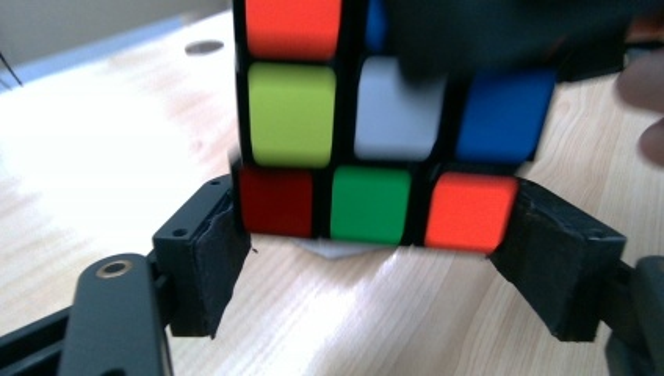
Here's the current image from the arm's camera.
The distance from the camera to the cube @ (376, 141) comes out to 8 centimeters.
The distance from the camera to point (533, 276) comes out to 8 centimeters.
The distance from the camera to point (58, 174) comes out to 26 centimeters.
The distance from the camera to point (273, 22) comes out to 7 centimeters.
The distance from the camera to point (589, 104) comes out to 30 centimeters.
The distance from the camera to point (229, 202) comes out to 9 centimeters.
